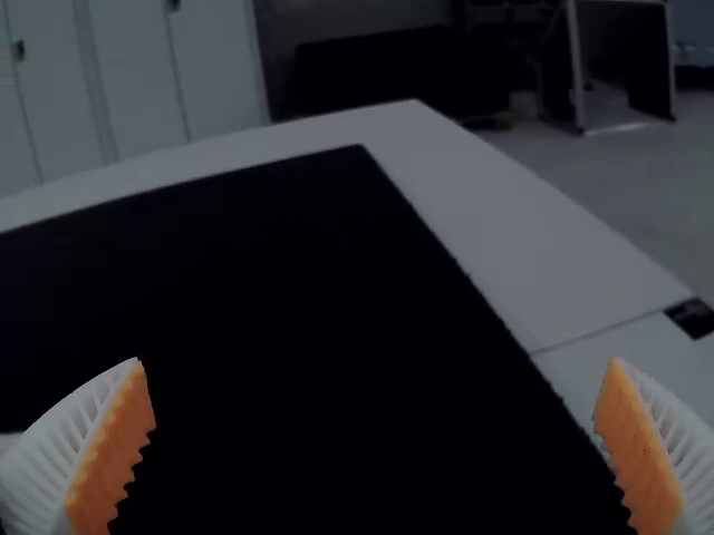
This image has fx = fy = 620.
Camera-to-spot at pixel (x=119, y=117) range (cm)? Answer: 315
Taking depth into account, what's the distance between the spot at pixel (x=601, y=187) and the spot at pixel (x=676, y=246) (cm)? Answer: 63
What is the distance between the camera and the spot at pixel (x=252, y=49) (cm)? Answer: 318
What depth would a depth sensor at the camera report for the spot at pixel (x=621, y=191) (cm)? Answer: 269
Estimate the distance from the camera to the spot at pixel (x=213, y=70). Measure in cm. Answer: 318
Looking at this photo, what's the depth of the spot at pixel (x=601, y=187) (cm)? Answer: 274
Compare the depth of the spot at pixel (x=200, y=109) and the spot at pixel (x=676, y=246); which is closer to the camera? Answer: spot at pixel (x=676, y=246)
